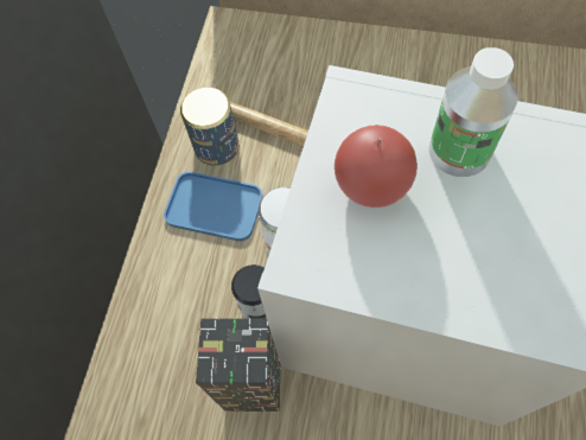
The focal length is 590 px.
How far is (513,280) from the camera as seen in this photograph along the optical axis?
1.662ft

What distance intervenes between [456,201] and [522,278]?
90mm

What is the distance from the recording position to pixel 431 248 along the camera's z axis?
52.3 centimetres

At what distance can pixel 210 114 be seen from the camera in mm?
859

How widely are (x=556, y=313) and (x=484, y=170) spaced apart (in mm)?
146

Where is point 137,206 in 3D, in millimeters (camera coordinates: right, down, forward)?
(-396, -33, 1504)

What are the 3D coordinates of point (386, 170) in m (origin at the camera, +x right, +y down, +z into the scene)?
(0.077, -0.041, 0.489)

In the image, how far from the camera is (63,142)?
111.0 cm

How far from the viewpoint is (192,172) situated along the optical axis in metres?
0.934

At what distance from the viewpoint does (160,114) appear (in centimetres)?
201.8

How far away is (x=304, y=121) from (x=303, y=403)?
45.3cm

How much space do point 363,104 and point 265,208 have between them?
0.232m

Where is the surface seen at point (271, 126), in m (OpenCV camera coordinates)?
(-0.035, -0.150, 0.950)

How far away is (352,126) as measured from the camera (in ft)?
1.916

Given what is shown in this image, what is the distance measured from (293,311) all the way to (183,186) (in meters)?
0.444

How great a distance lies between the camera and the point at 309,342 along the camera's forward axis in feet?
2.085

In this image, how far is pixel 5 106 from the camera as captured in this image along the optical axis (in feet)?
3.035
